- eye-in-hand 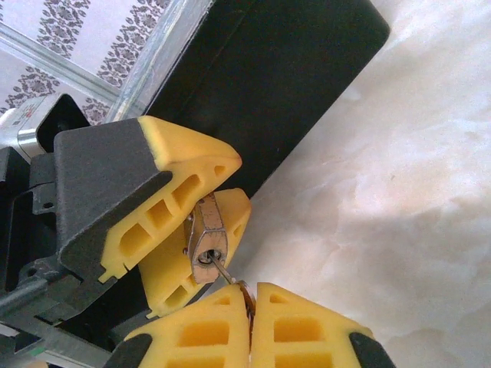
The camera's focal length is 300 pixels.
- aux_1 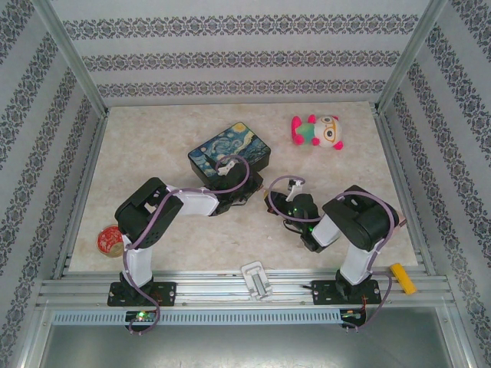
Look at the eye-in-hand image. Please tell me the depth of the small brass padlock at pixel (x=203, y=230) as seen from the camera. Around 10.8 centimeters.
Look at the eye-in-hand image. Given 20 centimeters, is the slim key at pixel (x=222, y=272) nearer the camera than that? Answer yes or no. Yes.
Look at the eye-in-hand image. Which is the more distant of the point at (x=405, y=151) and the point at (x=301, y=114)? The point at (x=301, y=114) sits farther back.
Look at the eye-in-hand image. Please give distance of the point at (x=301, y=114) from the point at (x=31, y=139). I get 13.4 centimeters.
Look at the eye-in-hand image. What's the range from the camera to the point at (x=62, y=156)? The point at (x=62, y=156) sits about 10.4 centimeters away.
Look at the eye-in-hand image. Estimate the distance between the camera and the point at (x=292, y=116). Roughly 17.0 centimeters.
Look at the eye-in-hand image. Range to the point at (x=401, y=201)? I'd estimate 11.9 centimeters.
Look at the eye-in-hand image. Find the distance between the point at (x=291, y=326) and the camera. 7.2 centimeters.
